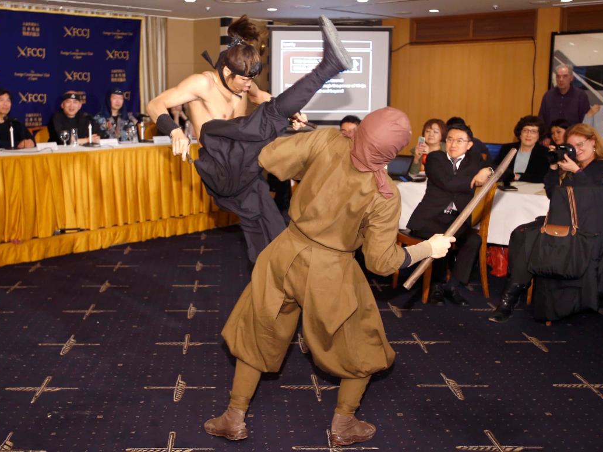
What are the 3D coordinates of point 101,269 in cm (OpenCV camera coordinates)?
(-157, 34, 525)

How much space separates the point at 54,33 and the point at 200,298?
5.07 meters

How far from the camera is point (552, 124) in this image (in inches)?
220

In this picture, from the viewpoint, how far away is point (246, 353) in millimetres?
2598

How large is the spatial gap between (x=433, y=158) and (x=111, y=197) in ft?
9.43

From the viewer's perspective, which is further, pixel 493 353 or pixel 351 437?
pixel 493 353

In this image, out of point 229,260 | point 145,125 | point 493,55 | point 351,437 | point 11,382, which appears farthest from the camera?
point 493,55

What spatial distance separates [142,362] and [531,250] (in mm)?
2406

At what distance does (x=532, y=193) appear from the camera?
4.67m

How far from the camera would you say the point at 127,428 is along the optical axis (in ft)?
9.25

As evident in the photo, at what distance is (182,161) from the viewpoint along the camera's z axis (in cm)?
628

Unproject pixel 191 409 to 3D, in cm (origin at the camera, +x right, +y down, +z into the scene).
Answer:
(-49, 82, 300)

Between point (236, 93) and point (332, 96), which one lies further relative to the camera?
point (332, 96)

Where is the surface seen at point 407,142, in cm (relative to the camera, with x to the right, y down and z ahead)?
(35, -27, 219)

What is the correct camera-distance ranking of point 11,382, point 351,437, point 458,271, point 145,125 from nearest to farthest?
point 351,437 → point 11,382 → point 458,271 → point 145,125

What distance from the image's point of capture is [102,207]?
576 centimetres

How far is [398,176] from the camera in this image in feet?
17.6

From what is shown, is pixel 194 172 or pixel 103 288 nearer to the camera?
pixel 103 288

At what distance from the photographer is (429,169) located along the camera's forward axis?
14.6 ft

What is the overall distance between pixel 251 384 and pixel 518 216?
110 inches

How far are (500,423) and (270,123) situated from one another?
1.63 m

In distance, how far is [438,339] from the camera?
12.8ft

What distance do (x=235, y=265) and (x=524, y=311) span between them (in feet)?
7.43
